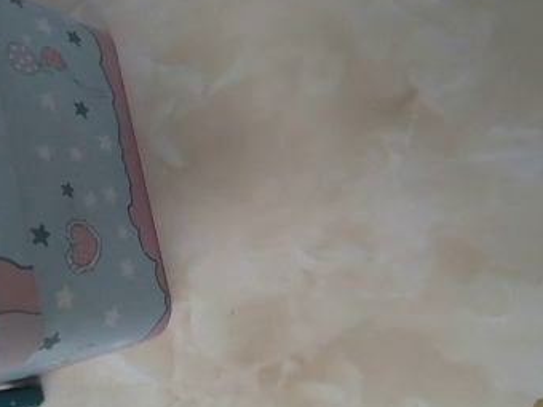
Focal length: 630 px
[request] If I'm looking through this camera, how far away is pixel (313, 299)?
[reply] roughly 7.6 in
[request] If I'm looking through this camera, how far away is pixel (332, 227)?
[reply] roughly 7.5 in
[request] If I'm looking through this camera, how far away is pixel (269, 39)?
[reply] roughly 8.2 in
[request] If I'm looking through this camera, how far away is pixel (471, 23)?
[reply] roughly 6.9 in
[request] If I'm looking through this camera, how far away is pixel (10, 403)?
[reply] roughly 9.4 in
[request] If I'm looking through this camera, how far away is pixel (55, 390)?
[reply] roughly 9.7 in
